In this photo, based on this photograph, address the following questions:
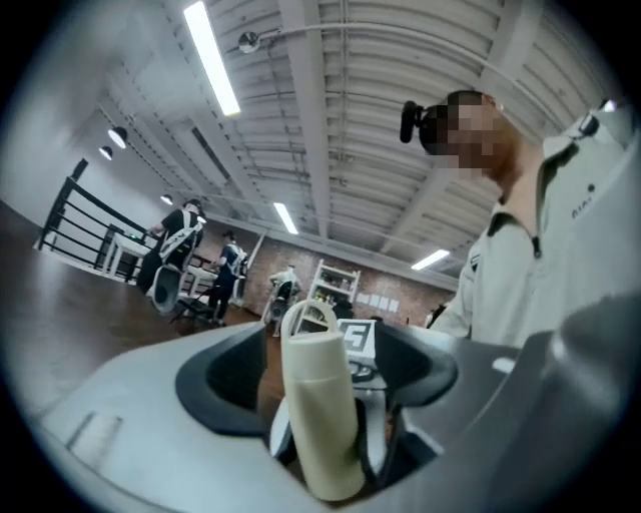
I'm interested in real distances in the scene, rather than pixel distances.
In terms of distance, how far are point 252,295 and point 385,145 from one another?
15.092ft

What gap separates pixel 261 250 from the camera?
14.957ft

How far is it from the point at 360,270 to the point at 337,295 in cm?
105.9

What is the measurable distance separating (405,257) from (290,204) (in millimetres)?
3460

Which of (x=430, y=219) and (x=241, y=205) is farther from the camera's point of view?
(x=241, y=205)

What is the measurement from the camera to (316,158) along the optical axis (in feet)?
6.009

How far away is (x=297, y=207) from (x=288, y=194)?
0.471m

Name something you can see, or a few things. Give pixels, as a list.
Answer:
- bottle (322, 422)

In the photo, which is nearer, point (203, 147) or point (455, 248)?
point (203, 147)

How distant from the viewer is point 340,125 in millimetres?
1519

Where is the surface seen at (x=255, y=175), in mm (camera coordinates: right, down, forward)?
(-1467, -1719, 2973)

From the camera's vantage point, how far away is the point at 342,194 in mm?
2769

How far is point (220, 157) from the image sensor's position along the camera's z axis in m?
2.199

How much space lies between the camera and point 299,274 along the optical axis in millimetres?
4311

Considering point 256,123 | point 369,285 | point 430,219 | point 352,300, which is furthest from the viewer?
point 369,285

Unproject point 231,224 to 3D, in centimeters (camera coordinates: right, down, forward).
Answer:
(-306.0, -96.6, 463.0)

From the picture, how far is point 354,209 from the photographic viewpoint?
10.104 ft

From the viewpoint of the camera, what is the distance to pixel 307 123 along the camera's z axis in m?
1.307
